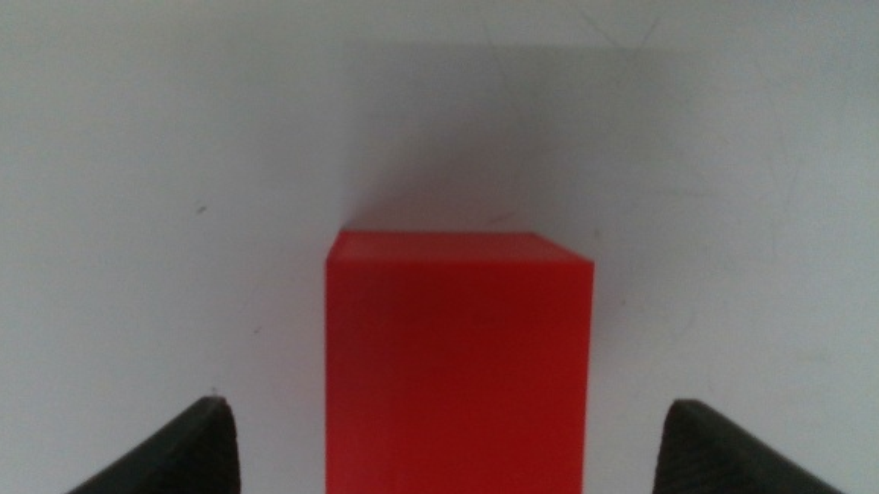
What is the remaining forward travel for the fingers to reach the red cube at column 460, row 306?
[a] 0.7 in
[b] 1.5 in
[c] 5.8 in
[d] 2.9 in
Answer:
a
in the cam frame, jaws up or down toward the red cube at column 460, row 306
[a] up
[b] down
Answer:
a
